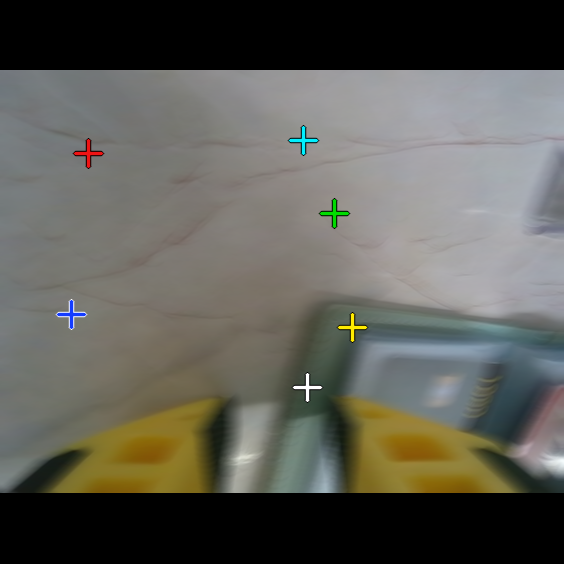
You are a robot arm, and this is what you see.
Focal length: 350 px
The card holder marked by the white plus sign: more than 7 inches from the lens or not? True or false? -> False
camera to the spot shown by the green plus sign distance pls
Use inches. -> 3.3
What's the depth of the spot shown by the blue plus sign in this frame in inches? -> 2.7
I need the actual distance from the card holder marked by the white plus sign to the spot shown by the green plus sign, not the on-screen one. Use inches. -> 1.9
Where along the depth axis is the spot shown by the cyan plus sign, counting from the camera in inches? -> 2.9
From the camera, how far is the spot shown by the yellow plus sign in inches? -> 3.8
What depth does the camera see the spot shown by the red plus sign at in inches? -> 2.4
